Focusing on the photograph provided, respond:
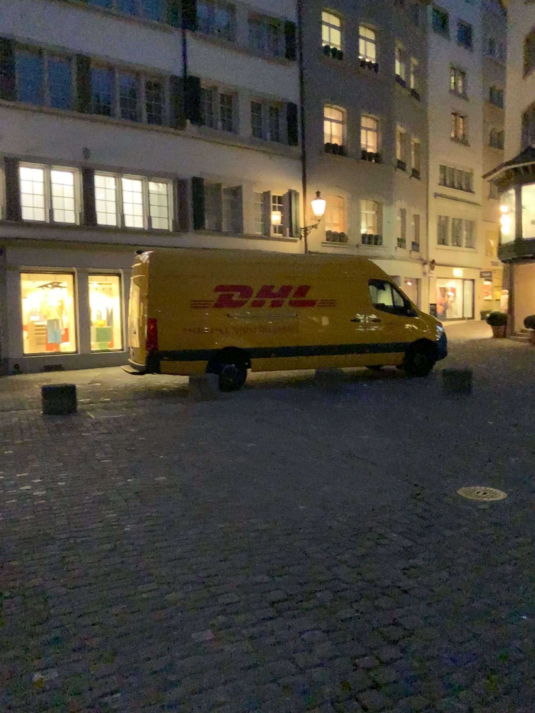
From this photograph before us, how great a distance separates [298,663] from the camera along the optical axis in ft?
7.37

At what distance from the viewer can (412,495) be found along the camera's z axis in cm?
415

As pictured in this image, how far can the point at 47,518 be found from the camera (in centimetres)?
393

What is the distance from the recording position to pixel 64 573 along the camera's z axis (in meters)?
3.08

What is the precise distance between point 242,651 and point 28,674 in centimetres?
81

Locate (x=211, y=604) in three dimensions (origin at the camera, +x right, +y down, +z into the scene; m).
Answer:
(-0.25, 1.17, 2.69)

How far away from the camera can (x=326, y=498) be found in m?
4.18

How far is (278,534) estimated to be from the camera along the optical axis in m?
3.51

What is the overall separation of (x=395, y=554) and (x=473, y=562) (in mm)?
396

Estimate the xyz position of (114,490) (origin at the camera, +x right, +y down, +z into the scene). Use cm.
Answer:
(-116, 108, 449)

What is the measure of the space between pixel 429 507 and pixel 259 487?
1.28 metres

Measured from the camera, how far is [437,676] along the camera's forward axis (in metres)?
2.14

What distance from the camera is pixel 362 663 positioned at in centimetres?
223

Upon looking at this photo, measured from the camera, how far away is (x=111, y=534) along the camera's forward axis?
3594 mm

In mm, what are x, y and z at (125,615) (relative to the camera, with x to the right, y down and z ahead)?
(-626, 1185, 2621)
